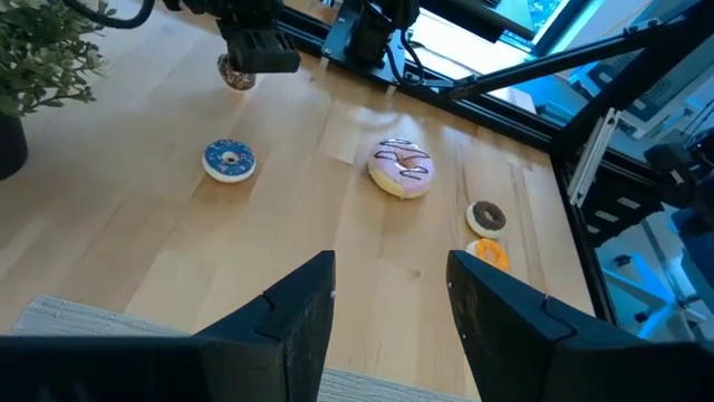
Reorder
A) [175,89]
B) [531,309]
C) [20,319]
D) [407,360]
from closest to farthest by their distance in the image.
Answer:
[531,309]
[20,319]
[407,360]
[175,89]

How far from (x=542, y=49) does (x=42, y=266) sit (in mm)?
3455

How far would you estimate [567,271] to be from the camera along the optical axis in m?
0.45

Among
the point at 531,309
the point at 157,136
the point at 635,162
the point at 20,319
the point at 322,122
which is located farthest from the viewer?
the point at 635,162

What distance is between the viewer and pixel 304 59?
0.52 meters

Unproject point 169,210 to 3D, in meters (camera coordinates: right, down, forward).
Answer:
(-0.169, 0.005, 0.317)

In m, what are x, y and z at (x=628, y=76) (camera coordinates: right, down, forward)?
(0.375, -0.179, 0.498)

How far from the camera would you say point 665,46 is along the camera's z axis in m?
0.46

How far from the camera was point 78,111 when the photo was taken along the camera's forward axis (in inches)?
13.55

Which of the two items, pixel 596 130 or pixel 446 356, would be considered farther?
pixel 596 130

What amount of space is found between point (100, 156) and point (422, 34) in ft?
1.92

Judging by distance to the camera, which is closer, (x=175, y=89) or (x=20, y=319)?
(x=20, y=319)

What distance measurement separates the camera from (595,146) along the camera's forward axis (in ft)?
1.80

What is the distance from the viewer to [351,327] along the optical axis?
1.024ft

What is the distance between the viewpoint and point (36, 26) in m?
0.20

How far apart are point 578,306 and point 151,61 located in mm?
578

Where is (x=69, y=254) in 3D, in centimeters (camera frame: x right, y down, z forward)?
(-21.9, 3.7, 26.9)

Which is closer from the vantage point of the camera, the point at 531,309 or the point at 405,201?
the point at 531,309

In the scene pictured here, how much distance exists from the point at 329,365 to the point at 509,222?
44.9cm

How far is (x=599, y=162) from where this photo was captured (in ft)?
2.01

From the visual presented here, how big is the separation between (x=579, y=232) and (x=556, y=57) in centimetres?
24.7

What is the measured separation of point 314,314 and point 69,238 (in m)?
0.30

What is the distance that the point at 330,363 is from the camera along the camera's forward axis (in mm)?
71
